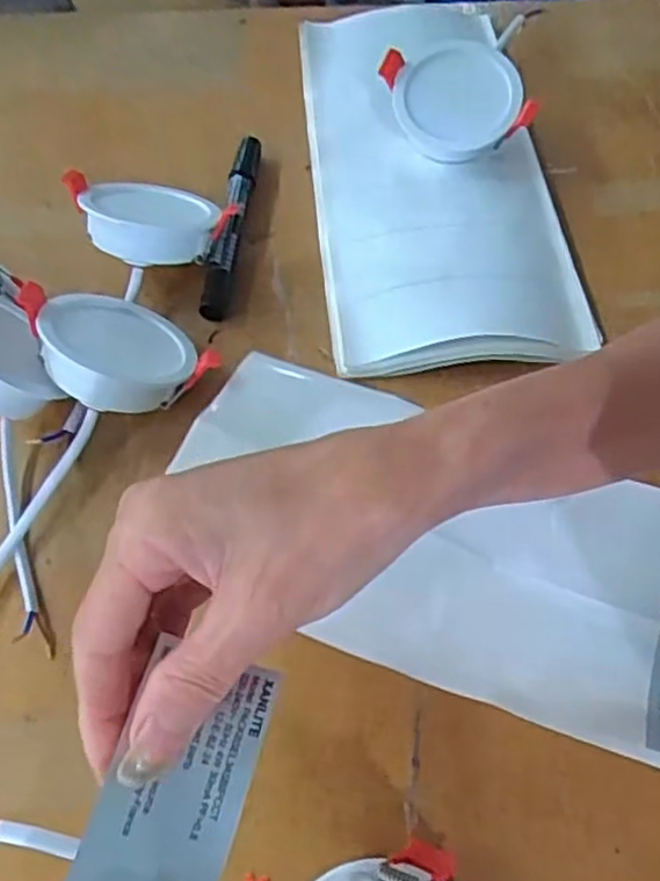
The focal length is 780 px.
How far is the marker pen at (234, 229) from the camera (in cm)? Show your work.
Edge pixels: (248, 135), (209, 321)
Physical span parallel to the image plane ≈ 10.6 cm
Span in pixels = √((248 - 209)² + (321 - 135)²) = 190 px
Depth = focal length × physical span / span in pixels = 780 × 10.6 / 190 = 43.5 cm
